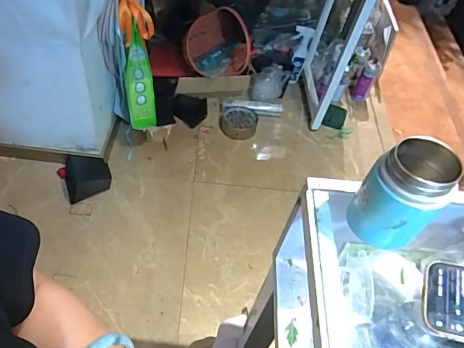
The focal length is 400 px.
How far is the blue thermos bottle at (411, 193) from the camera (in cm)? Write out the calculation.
Opposite edges: (447, 144), (359, 240)
Physical size ~ 12.8 cm
Size in pixels = sqrt((447 - 359)**2 + (240 - 144)**2) = 130 px
Depth = focal length * physical size / size in pixels = 400 * 12.8 / 130 = 39.4 cm
